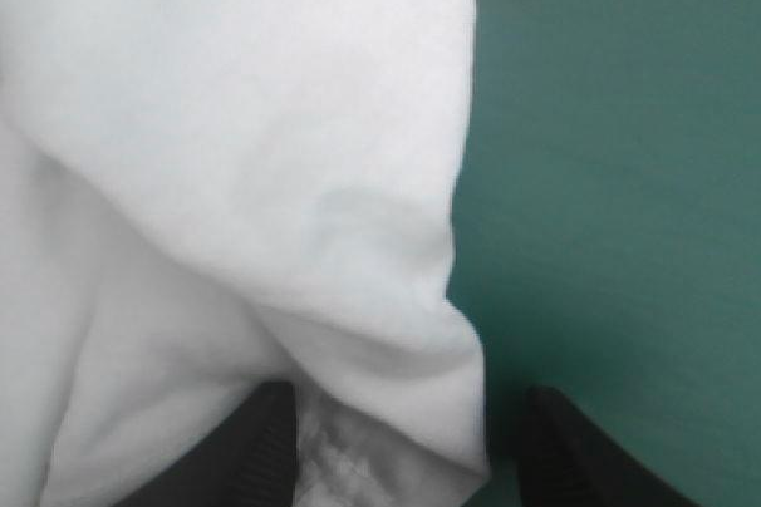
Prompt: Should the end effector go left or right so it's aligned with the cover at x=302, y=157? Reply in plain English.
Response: The side of the gripper that the cover at x=302, y=157 is on is the left.

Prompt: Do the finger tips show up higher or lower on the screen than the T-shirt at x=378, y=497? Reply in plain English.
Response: The finger tips are higher in the camera image.

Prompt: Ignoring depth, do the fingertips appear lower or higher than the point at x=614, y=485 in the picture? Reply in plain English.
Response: The fingertips are higher in the picture.

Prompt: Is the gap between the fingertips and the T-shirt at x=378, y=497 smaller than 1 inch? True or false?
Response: True

